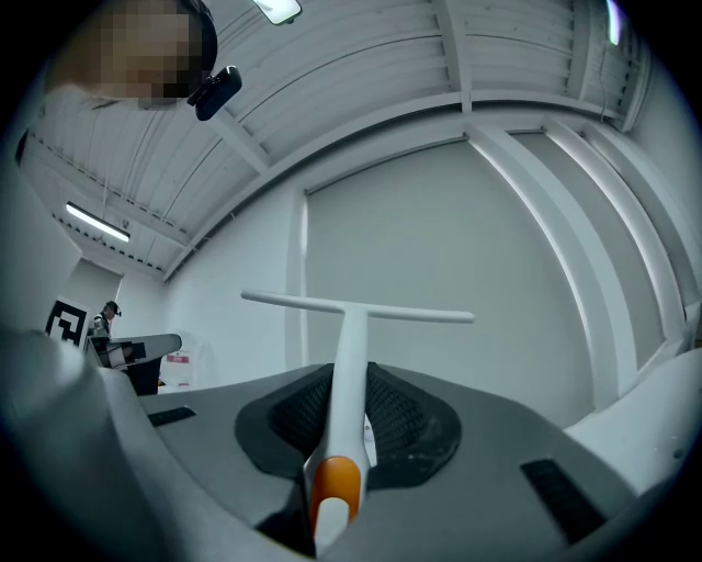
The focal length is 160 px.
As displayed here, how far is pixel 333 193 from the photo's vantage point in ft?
4.212

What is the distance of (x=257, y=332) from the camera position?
87.6 centimetres

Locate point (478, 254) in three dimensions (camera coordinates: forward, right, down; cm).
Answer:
(71.6, 63.8, -13.4)

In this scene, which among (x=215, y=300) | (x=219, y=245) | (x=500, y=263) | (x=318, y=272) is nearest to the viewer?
(x=500, y=263)

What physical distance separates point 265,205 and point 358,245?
103.1 centimetres

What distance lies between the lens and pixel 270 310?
889 mm

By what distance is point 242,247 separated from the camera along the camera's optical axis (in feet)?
4.177

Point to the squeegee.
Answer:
(349, 352)

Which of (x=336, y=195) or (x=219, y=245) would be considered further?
(x=219, y=245)

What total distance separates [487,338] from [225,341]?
1557mm

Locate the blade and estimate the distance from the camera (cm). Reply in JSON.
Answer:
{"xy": [357, 310], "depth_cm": 14.0}

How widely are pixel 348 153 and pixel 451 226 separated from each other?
3.287 feet

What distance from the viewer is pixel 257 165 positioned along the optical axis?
1181mm

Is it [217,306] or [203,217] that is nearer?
[217,306]

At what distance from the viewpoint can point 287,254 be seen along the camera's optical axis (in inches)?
39.46

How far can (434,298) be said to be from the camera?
734 millimetres

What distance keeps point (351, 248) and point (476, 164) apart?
3.667 ft

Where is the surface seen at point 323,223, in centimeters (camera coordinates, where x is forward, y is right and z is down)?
(119.7, -22.1, -43.0)

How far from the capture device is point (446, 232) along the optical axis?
81.9 centimetres
